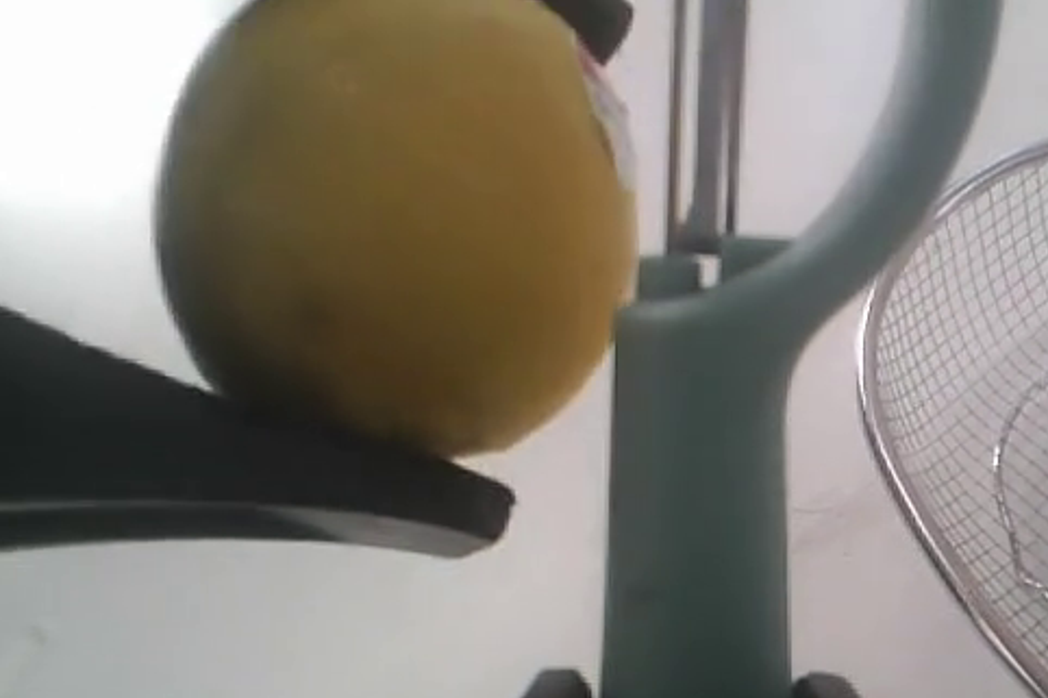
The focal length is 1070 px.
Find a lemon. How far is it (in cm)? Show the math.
Position in the image: (394, 194)
Edges: (155, 225), (633, 225)
Apparent size = 633 − 155 = 478 px
Actual size ≈ 5.3 cm
Distance from the camera = focal length × actual size ÷ apparent size = 1070 × 5.3 ÷ 478 = 11.9 cm
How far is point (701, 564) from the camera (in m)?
0.103
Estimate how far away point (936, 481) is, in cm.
34.3
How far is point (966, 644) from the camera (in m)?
0.333
